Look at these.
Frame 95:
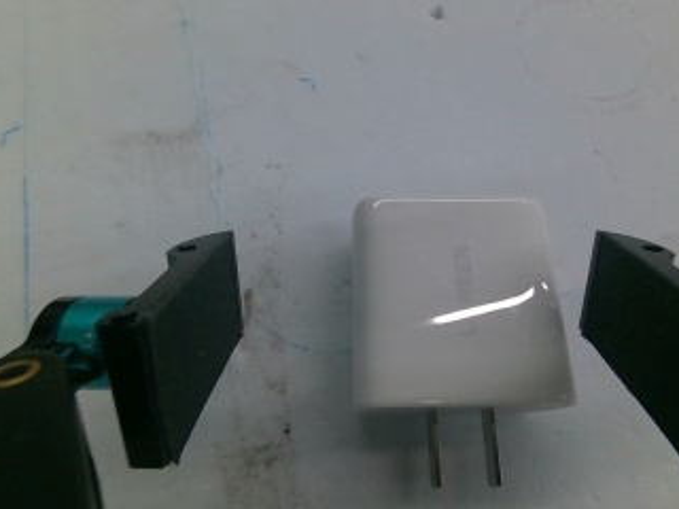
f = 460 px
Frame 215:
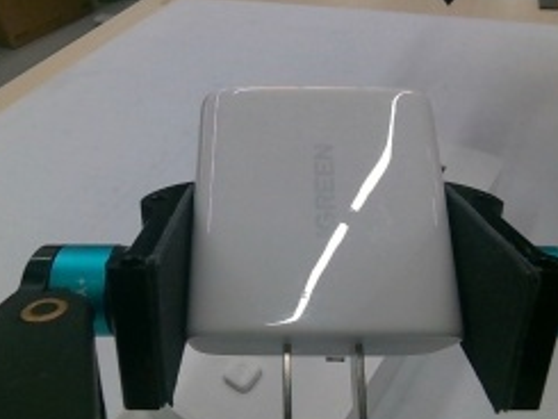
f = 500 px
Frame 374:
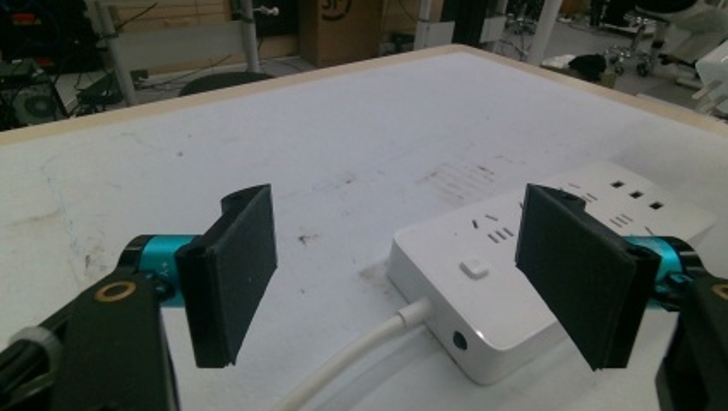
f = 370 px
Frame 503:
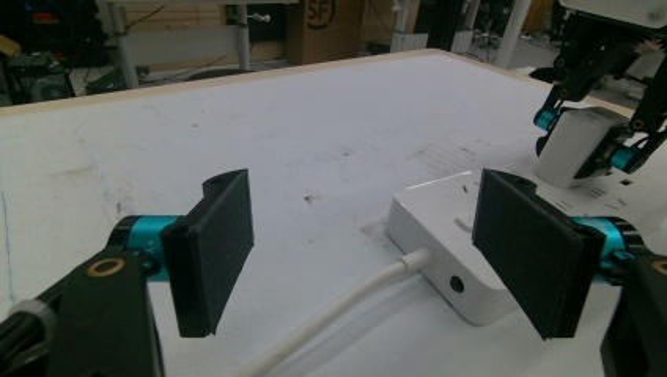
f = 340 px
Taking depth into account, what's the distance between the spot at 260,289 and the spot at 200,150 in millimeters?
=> 161 mm
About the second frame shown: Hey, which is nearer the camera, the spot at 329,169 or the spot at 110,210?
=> The spot at 329,169
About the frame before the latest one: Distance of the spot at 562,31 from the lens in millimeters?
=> 3256 mm
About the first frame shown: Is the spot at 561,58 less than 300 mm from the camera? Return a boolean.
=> True
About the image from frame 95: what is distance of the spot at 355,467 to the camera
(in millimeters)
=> 111 mm
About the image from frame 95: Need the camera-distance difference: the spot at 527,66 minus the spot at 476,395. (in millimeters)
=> 70 mm
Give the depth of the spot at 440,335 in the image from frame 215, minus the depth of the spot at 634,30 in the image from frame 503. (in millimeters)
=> -129 mm
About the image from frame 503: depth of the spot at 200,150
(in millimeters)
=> 296 mm
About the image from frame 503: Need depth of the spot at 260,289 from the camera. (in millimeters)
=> 186 mm
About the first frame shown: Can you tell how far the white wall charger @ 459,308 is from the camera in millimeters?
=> 98 mm
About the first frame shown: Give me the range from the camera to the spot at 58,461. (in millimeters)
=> 50 mm
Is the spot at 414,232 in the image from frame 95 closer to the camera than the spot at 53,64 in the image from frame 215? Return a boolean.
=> True
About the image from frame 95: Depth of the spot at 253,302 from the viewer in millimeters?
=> 128 mm
